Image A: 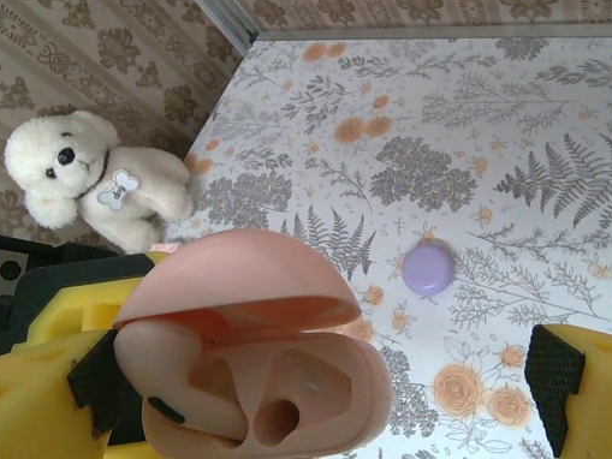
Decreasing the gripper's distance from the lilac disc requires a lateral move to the right.
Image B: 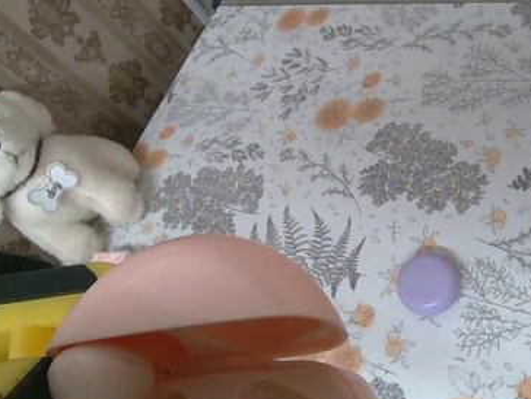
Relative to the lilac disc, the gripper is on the left.
